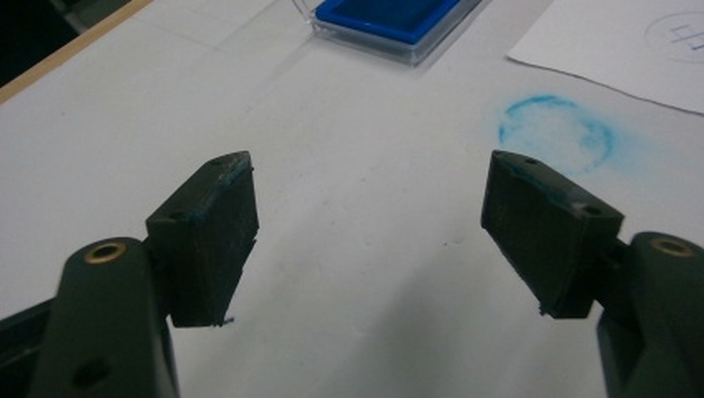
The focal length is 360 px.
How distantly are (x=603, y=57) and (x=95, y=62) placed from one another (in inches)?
15.10

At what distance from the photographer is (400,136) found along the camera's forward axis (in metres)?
0.18

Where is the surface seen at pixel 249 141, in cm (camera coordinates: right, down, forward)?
(-5.9, -3.3, 20.8)

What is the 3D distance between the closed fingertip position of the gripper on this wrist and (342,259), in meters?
0.06

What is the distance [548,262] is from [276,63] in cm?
21.8

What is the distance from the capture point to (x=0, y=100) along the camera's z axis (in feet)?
1.16

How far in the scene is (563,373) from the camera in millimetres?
112

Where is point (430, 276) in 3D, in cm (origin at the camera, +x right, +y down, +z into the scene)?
(3.0, 3.0, 14.0)

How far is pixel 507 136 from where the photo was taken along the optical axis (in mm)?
167

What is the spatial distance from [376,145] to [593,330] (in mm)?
118

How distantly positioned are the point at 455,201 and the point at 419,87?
0.256 feet

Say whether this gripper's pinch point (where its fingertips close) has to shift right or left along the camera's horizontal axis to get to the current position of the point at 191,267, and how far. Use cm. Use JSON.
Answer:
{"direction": "left", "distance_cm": 3.8}

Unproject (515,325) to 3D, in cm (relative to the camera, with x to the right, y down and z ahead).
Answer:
(5.6, 4.4, 12.3)

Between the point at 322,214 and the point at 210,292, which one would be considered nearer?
the point at 210,292

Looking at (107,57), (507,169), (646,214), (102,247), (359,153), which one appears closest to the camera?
(102,247)

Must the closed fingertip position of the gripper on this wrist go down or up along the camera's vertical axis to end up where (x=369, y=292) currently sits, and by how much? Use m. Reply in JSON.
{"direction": "down", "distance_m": 0.042}

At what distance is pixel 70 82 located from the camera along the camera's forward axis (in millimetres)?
307

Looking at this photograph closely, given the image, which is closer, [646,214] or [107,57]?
[646,214]

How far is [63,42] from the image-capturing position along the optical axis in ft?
4.40

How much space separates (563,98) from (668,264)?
0.423ft

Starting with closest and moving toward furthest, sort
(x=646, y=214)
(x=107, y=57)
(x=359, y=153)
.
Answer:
(x=646, y=214) < (x=359, y=153) < (x=107, y=57)

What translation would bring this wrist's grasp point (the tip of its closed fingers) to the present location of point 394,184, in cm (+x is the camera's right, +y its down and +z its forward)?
(1.5, -0.2, 6.0)

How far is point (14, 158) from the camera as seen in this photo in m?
0.26

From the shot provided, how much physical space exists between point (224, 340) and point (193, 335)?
0.051ft

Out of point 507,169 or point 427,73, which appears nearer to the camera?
point 507,169

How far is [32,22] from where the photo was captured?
1264 mm

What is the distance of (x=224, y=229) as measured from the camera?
0.286 ft
